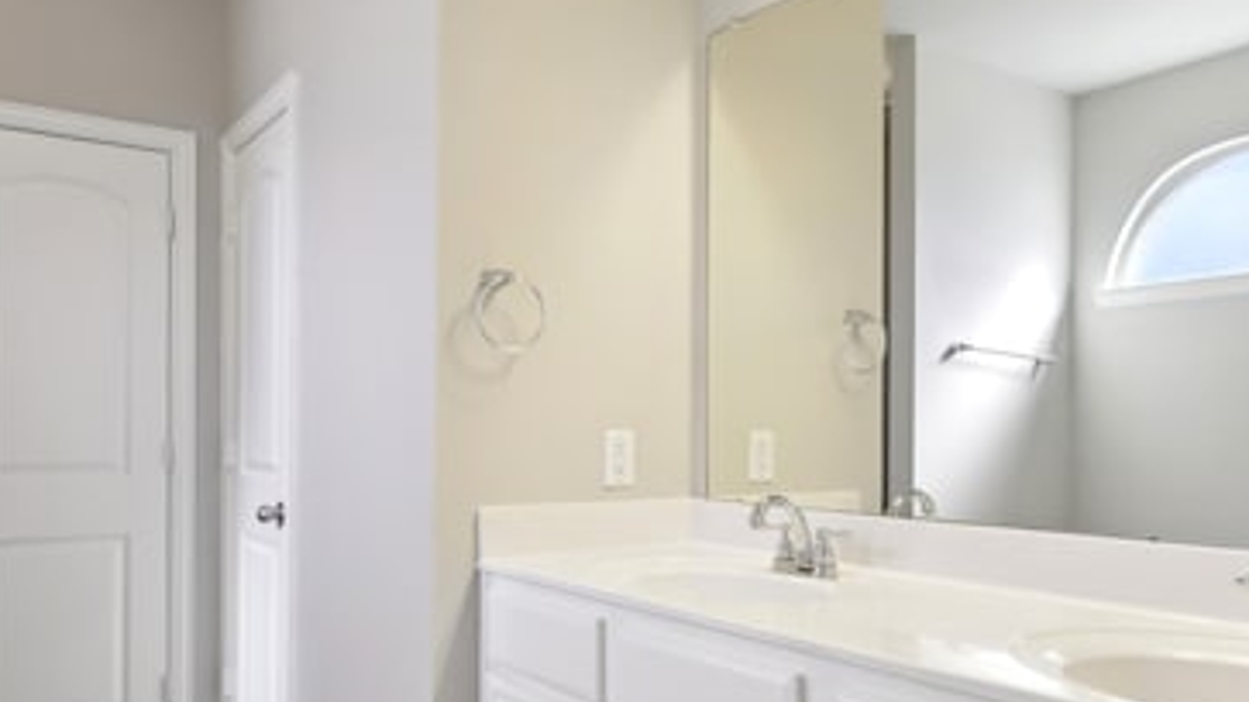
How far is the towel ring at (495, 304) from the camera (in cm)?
200.8
